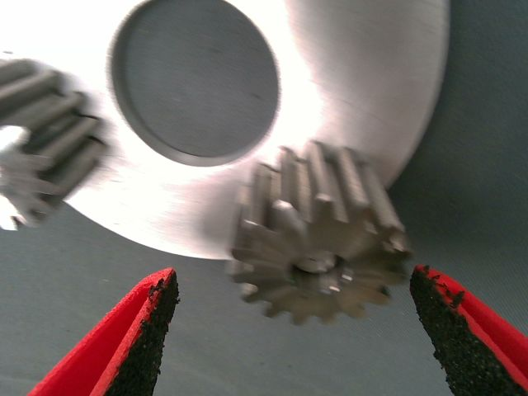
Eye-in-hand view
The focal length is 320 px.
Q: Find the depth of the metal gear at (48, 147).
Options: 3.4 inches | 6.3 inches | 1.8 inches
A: 3.4 inches
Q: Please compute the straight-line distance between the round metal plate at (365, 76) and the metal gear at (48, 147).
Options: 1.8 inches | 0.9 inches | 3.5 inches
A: 3.5 inches
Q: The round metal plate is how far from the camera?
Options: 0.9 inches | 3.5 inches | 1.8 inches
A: 3.5 inches
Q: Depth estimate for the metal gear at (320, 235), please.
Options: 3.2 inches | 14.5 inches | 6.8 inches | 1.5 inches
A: 3.2 inches
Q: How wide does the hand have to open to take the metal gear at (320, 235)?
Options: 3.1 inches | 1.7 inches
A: 1.7 inches
